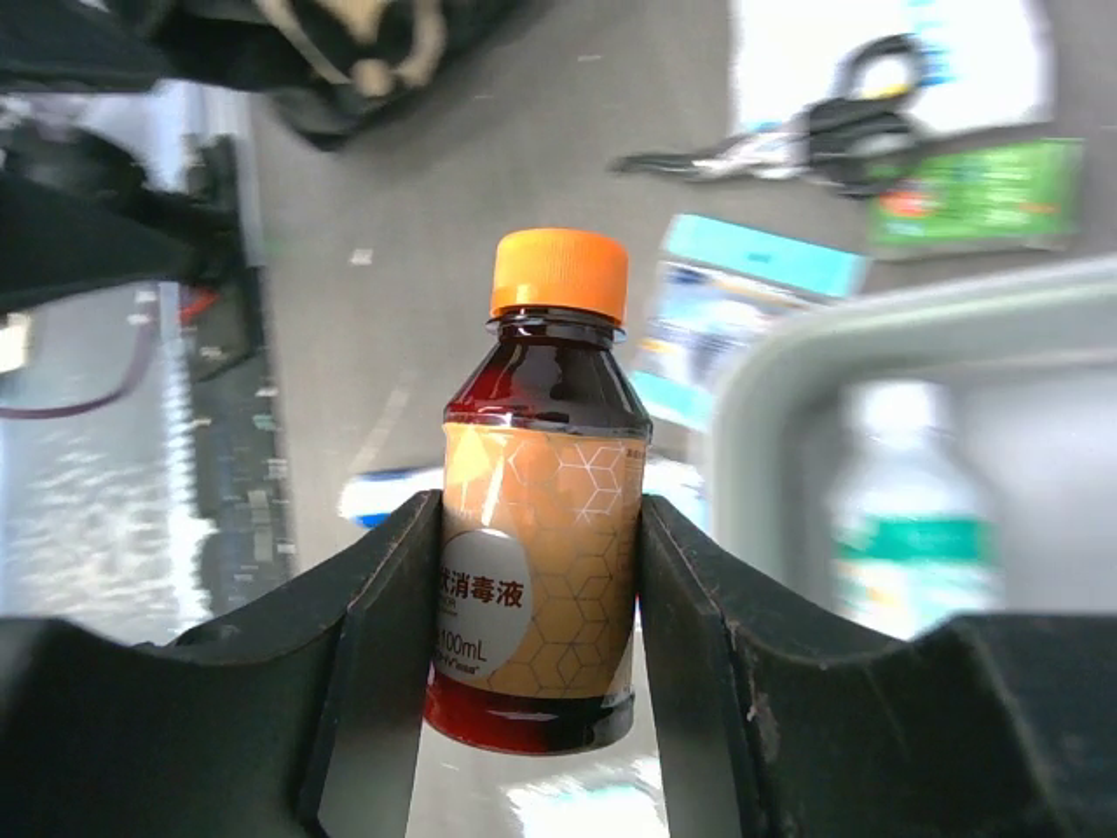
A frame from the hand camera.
Would the green packet at <990, 199> make it through a 8.6 cm-wide passage? (Y/N)

Y

Quick one: depth of the green packet at <990, 199>, in cm? Roughly is fine. Number only.

24

Now find how far the white bottle at <910, 514> is from the green packet at <990, 199>. I need it in cm. Roughly is fine. Number only.

12

